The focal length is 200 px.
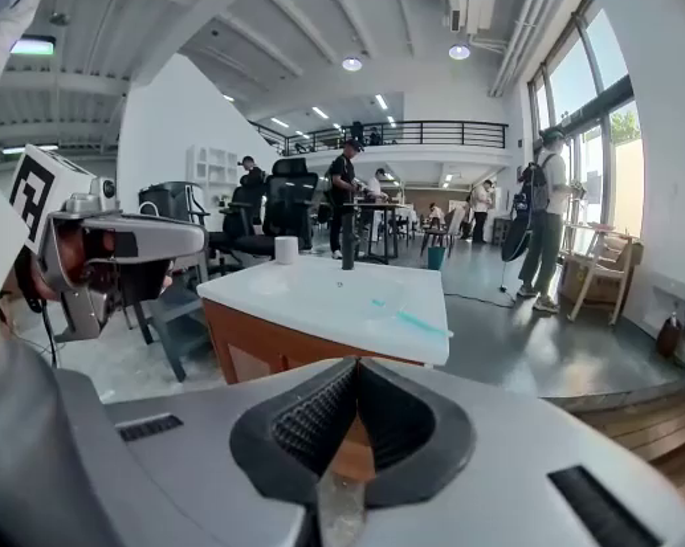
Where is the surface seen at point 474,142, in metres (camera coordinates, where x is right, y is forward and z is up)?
(4.440, 5.039, 4.387)

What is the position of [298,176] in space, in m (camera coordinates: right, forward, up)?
(-0.456, 1.866, 0.972)

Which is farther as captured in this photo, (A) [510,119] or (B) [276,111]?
(B) [276,111]

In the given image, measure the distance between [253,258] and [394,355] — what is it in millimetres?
2106

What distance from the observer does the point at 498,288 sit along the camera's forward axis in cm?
194.8

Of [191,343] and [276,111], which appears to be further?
[276,111]

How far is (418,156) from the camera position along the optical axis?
581.3 cm

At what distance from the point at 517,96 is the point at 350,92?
569.7 cm

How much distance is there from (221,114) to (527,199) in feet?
18.38

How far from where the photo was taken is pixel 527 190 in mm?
1280

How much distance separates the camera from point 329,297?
525 millimetres

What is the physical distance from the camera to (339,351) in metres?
0.38

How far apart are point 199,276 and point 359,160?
22.597ft

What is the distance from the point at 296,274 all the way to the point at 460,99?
8186 millimetres

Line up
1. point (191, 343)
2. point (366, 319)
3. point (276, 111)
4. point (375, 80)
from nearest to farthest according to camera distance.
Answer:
1. point (366, 319)
2. point (191, 343)
3. point (375, 80)
4. point (276, 111)

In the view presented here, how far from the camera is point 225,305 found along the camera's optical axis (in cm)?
50.6

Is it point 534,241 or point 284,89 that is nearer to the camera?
point 534,241

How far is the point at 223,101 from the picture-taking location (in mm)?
3190

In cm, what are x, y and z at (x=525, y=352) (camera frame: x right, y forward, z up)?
(111.4, 91.7, -52.4)

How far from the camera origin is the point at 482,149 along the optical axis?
4.86 metres

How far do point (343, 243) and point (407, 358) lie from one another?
18.18 inches

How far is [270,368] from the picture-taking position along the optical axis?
489 mm

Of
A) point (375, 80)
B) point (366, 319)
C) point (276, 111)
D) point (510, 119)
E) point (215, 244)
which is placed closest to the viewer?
point (366, 319)
